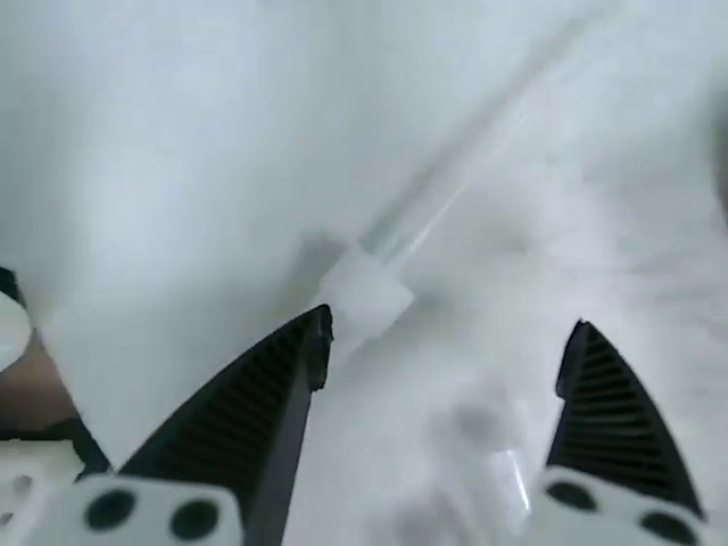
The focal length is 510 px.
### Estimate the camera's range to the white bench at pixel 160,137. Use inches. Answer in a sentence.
The white bench at pixel 160,137 lies at roughly 6.8 inches from the camera.

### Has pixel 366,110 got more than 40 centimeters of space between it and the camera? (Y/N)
N

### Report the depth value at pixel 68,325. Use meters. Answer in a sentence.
The estimated depth of pixel 68,325 from the camera is 0.165 meters.

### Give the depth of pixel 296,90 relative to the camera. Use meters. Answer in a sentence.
Pixel 296,90 sits 0.175 meters from the camera.

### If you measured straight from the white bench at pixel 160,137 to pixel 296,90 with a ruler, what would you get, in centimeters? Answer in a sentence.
The vector from the white bench at pixel 160,137 to pixel 296,90 has a length of 4.8 centimeters.

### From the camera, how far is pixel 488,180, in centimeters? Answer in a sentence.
Pixel 488,180 lies at roughly 16.8 centimeters from the camera.

